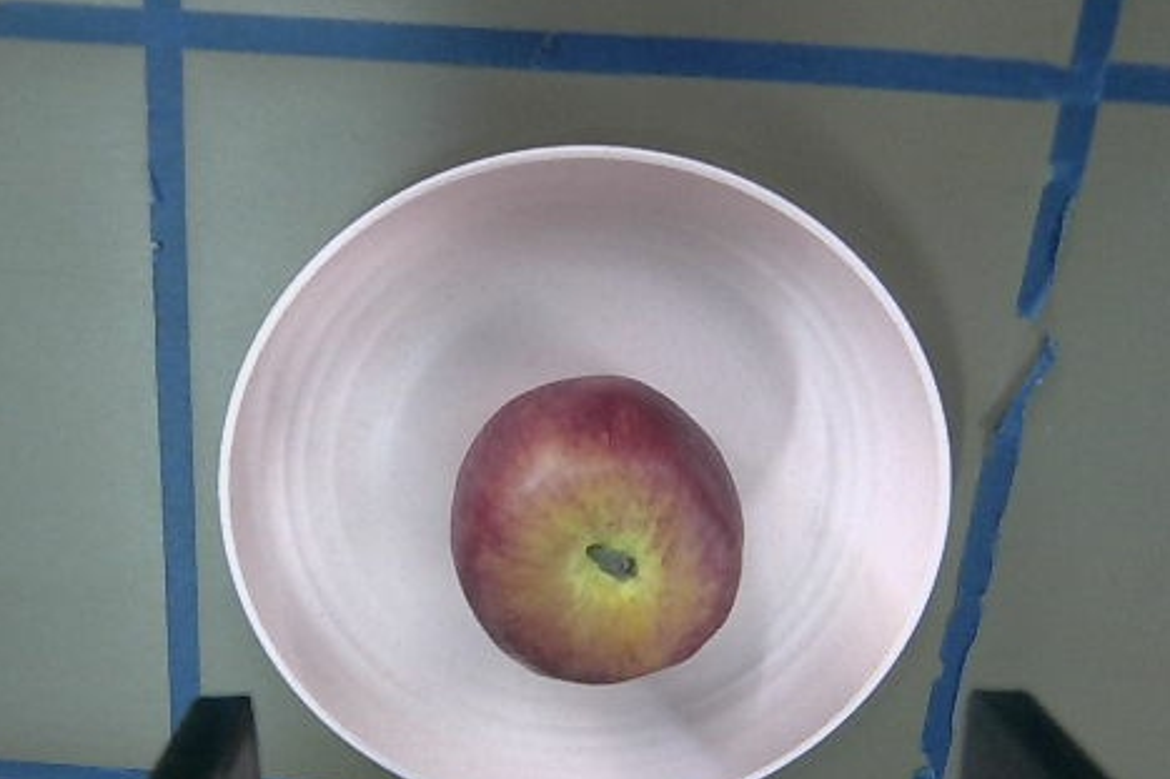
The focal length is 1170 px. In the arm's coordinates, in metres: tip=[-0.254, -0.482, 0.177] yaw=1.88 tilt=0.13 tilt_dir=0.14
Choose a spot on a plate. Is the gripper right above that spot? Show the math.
Plate: pixel (532, 269)
Going straight down, the gripper lands at: (592, 435)
Gap right in the image ≈ -0.015 m
Gap up in the image ≈ 0.029 m
Image right, in the arm's axes = (cos(yaw), sin(yaw)) = (cos(1.88), sin(1.88)) = (-0.304, 0.953)
Image up, in the arm's axes = (-sin(yaw), cos(yaw)) = (-0.953, -0.304)
Move = gap right · image right + gap up · image up = -0.015 · (-0.304, 0.953) + 0.029 · (-0.953, -0.304) = (-0.023, -0.023) m
Target = tip + move = (-0.254, -0.482) + (-0.023, -0.023) = (-0.277, -0.505) m
Distance to move = √((-0.023)² + (-0.023)²) = 0.033 m
Lined up (within 0.02 m)? 0.033 ≥ 0.02, so no
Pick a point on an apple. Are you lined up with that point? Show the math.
Apple: pixel (597, 532)
Going straight down, the gripper lands at: (592, 435)
Gap right in the image ≈ 0.001 m
Gap up in the image ≈ -0.019 m
Image right, in the arm's axes = (cos(yaw), sin(yaw)) = (cos(1.88), sin(1.88)) = (-0.304, 0.953)
Image up, in the arm's axes = (-sin(yaw), cos(yaw)) = (-0.953, -0.304)
Move = gap right · image right + gap up · image up = 0.001 · (-0.304, 0.953) + (-0.019) · (-0.953, -0.304) = (0.018, 0.007) m
Target = tip + move = (-0.254, -0.482) + (0.018, 0.007) = (-0.236, -0.475) m
Distance to move = √(0.018² + 0.007²) = 0.019 m
Lined up (within 0.02 m)? 0.019 < 0.02, so yes
